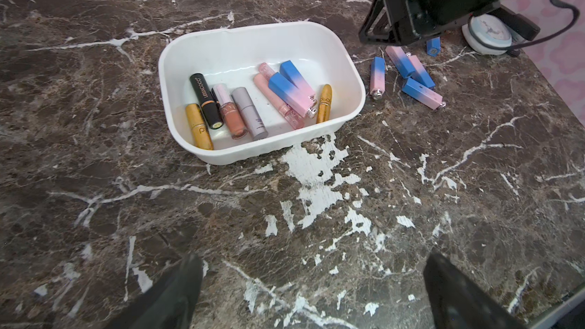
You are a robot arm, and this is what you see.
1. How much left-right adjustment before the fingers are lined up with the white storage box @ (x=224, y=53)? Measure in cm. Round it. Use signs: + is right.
-13
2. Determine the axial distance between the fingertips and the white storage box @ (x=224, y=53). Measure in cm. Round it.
29
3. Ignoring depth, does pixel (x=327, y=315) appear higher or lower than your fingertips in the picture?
lower
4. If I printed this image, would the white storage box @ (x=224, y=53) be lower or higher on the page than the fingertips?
higher
